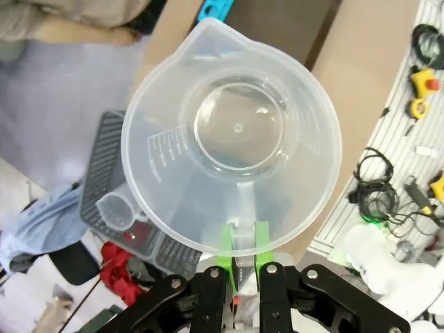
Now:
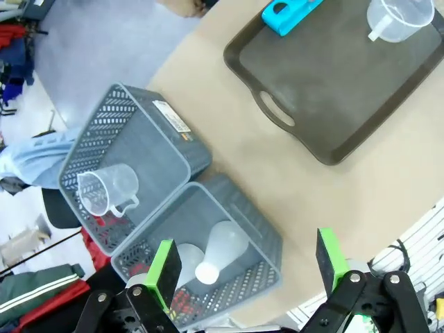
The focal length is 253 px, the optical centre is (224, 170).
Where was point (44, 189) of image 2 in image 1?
[52, 254]
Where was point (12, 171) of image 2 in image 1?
[18, 249]
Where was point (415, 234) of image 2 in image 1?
[384, 140]
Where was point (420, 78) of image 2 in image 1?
[329, 19]
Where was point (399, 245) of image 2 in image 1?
[375, 153]
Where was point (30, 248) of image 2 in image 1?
[59, 320]
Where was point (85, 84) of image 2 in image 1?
[49, 145]
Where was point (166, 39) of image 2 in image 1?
[107, 74]
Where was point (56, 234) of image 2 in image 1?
[77, 296]
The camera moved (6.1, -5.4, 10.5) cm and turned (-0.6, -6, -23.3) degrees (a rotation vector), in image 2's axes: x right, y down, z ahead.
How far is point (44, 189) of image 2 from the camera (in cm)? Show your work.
Same point in image 1: (52, 254)
Lens distortion: too large to triangulate
Depth by eye: about 145.3 cm
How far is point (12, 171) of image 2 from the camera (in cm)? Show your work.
Same point in image 1: (18, 249)
Lens distortion: too large to triangulate
Depth by eye: about 109.5 cm
